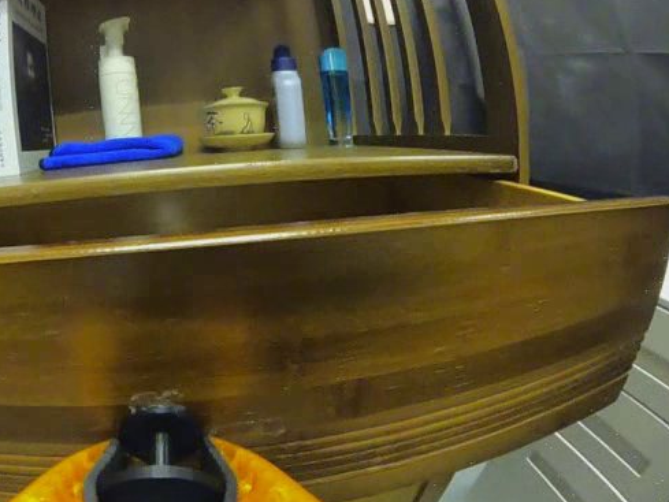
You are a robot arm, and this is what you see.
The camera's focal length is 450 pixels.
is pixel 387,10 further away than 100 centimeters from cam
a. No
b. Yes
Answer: a
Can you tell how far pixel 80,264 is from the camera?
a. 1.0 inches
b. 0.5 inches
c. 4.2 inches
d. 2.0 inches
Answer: c
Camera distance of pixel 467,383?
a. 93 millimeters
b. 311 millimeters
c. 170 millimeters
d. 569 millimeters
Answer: c
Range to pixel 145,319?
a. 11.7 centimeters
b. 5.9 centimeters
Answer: a
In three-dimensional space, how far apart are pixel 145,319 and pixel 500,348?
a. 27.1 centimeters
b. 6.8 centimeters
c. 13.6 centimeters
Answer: c
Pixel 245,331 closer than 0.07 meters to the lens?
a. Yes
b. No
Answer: b
